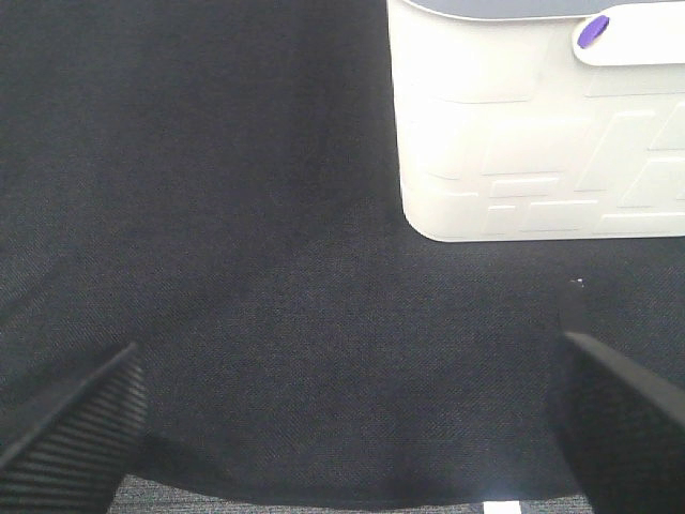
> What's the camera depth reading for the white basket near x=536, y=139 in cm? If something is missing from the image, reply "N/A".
Looks like 27.4 cm.
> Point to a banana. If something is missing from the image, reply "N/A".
N/A
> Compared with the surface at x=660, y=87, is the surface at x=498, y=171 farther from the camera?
yes
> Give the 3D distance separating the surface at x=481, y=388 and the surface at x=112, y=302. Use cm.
It comes to 24.6 cm.
